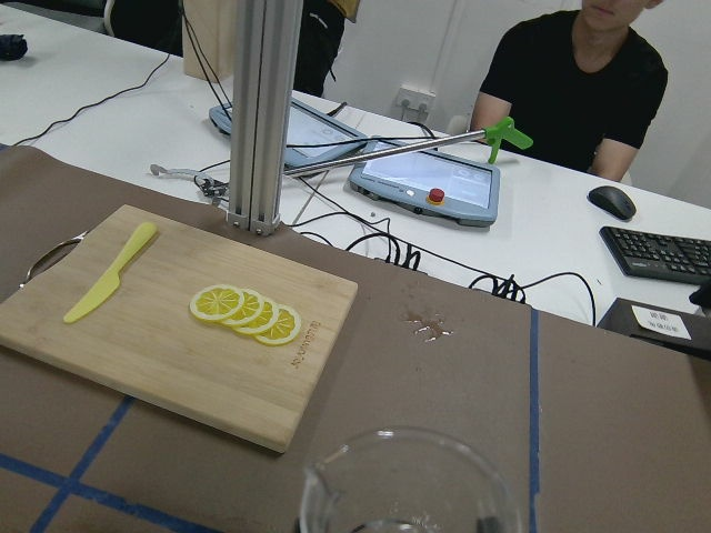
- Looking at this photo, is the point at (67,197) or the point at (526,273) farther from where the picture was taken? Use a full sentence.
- Between the point at (67,197) and the point at (526,273), the object deeper in the scene is the point at (526,273).
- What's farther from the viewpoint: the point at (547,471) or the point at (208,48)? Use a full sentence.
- Between the point at (547,471) and the point at (208,48), the greater distance from the camera belongs to the point at (208,48).
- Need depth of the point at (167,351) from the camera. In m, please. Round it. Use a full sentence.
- The point at (167,351) lies at roughly 0.52 m from the camera.
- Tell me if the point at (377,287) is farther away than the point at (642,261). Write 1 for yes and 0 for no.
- 0
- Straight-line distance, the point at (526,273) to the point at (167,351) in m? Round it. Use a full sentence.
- The point at (526,273) and the point at (167,351) are 0.64 m apart.
